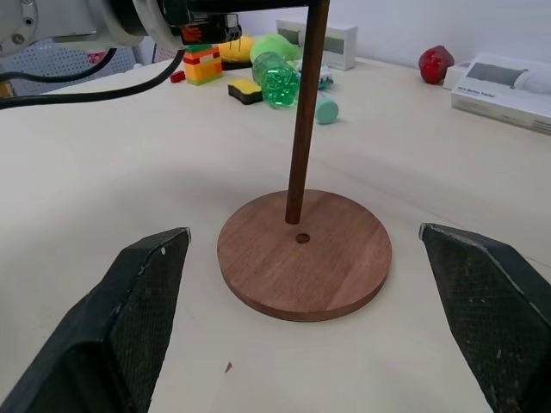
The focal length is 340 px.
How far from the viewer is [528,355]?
60 millimetres

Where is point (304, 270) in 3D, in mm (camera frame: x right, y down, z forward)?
(25, 49, 255)

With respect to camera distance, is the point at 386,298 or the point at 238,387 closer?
the point at 238,387

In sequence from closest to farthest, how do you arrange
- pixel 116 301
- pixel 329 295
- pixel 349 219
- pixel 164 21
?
pixel 116 301, pixel 164 21, pixel 329 295, pixel 349 219

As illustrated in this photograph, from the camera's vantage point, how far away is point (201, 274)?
269 millimetres

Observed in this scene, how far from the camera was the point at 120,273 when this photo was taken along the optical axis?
0.224 ft

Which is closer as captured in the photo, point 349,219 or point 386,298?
point 386,298

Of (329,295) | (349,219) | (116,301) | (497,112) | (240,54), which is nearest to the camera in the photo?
(116,301)

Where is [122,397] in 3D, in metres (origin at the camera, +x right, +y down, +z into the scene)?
(-0.027, 0.035, 0.061)

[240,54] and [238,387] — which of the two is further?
[240,54]

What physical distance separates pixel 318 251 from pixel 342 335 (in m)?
0.068

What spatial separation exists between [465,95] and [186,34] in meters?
0.414

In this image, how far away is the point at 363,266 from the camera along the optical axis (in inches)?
10.05

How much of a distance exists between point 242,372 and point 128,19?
228 millimetres

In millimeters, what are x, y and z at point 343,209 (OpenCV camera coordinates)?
(66, 3, 310)

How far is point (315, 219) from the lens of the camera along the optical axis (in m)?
0.300

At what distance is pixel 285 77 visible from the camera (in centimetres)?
51.3

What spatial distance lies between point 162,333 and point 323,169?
32.1cm

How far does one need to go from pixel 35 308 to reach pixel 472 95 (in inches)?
21.38

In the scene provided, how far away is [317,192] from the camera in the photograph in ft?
1.091

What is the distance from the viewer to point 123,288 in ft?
0.210

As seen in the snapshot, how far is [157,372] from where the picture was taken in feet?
0.248
